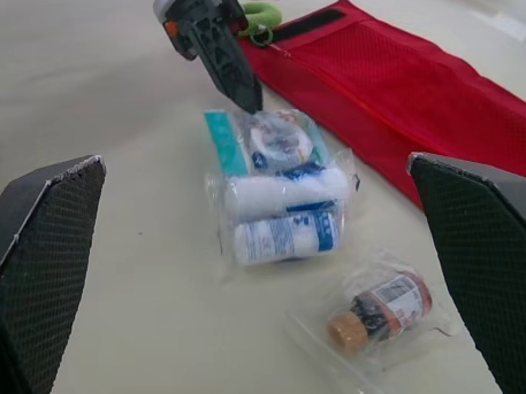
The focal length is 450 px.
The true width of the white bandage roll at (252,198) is 2.6 cm.
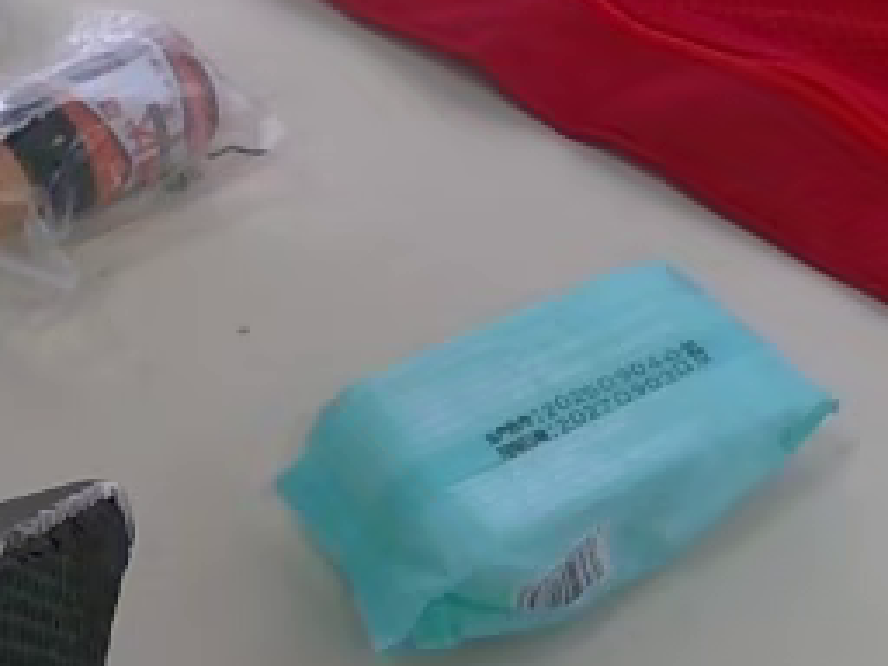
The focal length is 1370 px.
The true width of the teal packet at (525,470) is 5.0 cm.
